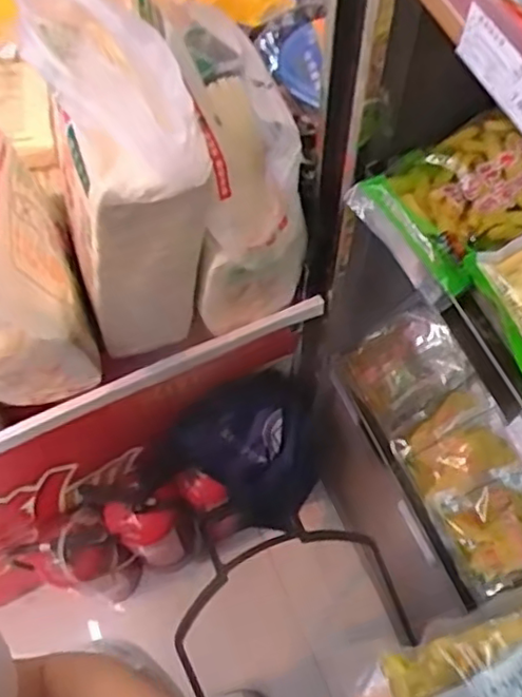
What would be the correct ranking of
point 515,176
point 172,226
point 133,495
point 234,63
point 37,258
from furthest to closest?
1. point 133,495
2. point 234,63
3. point 37,258
4. point 172,226
5. point 515,176

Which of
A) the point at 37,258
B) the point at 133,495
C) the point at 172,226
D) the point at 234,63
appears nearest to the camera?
the point at 172,226

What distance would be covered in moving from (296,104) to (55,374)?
0.467 metres

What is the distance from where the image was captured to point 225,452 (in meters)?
1.095

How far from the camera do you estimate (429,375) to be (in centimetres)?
101.0

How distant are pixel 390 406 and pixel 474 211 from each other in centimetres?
48.9

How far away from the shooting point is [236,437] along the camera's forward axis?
3.728ft

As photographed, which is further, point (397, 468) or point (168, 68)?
point (397, 468)

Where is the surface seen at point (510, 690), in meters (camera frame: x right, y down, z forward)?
(0.072, 0.098, 0.190)

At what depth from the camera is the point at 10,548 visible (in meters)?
1.243

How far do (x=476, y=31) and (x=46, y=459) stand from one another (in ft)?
2.757

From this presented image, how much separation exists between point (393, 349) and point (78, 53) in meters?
0.621

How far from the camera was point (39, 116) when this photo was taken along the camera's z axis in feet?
3.347

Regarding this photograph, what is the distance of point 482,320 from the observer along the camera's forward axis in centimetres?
57.7

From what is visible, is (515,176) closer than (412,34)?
No

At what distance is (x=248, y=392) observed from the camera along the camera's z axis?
3.673ft

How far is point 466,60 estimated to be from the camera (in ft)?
1.415

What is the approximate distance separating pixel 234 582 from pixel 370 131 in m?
0.713

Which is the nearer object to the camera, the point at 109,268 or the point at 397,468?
the point at 109,268

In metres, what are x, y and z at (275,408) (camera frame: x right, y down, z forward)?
(0.026, 0.105, 1.153)

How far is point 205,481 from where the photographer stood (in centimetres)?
125.5

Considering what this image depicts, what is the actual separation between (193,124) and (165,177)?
0.199 ft

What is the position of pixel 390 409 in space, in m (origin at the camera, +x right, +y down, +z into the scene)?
(0.203, 0.096, 1.033)
